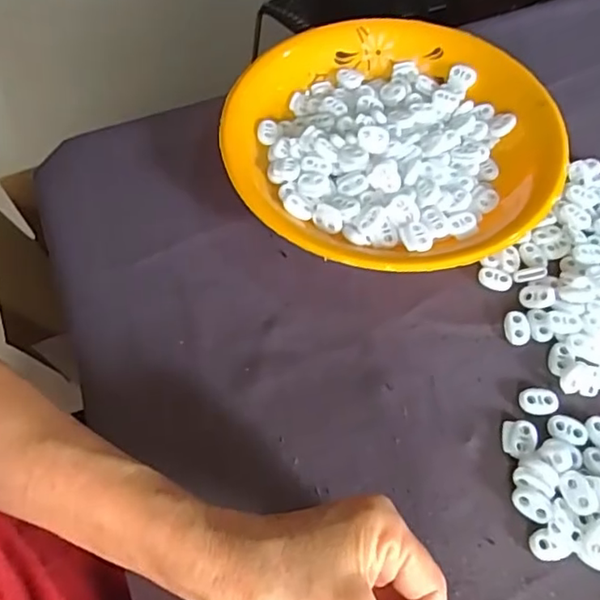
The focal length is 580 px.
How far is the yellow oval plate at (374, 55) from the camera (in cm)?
43.2
